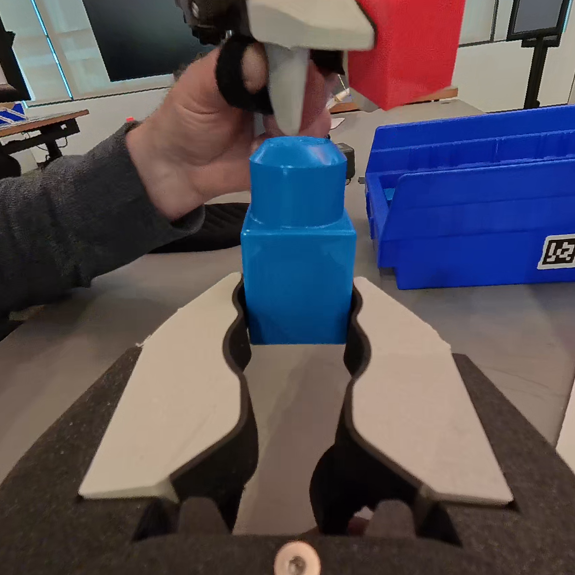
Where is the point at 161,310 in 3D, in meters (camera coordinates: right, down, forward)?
(-0.118, 0.024, 0.352)

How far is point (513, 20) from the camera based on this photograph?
148.7cm

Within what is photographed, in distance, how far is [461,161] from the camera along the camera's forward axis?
0.444 metres

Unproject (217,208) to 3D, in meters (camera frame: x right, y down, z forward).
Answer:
(-0.096, -0.108, 0.533)

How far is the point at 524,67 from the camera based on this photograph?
415.2 centimetres

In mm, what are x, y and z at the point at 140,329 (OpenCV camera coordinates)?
(-129, 40, 328)

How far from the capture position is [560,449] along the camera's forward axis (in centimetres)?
17.8

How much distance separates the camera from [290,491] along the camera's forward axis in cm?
18.1

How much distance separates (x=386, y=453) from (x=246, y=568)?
31 mm

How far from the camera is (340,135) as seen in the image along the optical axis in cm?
123.4

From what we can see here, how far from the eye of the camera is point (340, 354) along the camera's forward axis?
0.869 feet

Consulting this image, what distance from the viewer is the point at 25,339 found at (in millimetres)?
335

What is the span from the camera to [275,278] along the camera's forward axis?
0.108 m
